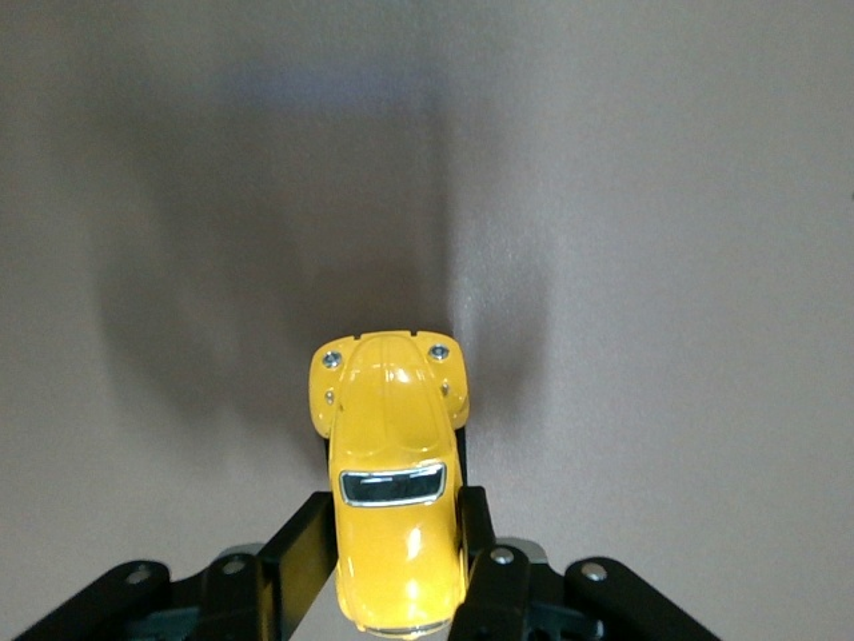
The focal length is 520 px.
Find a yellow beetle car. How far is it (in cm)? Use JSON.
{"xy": [387, 390], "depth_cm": 14.0}
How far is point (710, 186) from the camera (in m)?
0.16
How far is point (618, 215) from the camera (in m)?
0.16
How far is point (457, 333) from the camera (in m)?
0.16
